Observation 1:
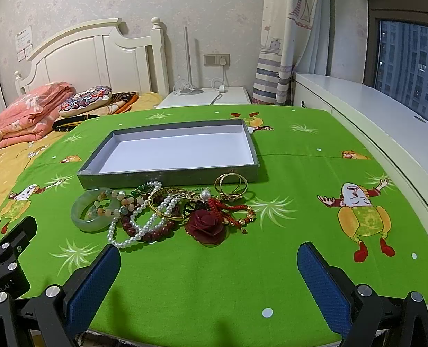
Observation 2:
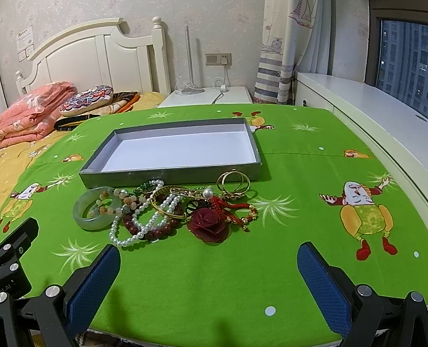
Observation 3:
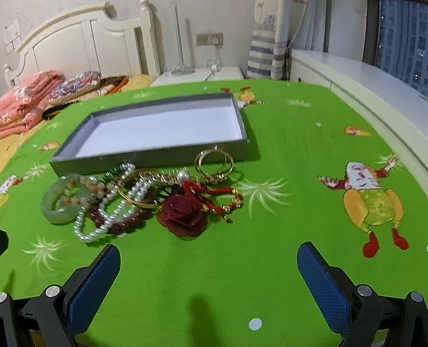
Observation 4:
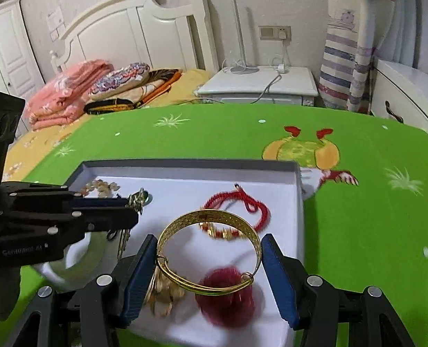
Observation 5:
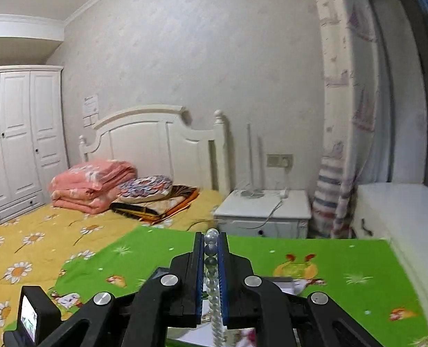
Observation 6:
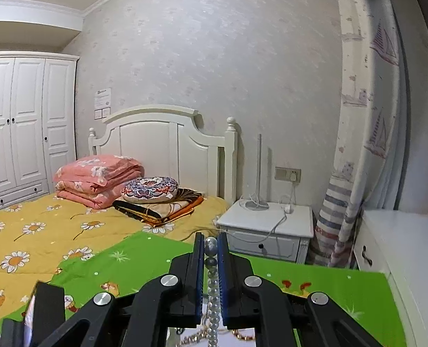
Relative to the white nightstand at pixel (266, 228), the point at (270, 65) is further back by 0.215 m.
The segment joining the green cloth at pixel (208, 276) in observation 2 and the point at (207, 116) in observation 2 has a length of 0.425 m.
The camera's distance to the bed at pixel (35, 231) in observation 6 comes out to 0.909 m.
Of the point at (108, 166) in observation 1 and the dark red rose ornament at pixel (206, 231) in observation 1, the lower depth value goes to the dark red rose ornament at pixel (206, 231) in observation 1.
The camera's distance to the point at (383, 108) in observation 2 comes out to 0.465 m.
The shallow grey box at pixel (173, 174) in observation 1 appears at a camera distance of 0.306 m.
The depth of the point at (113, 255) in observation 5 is 0.530 m.
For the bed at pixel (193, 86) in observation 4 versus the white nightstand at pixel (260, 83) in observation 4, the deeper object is the bed.
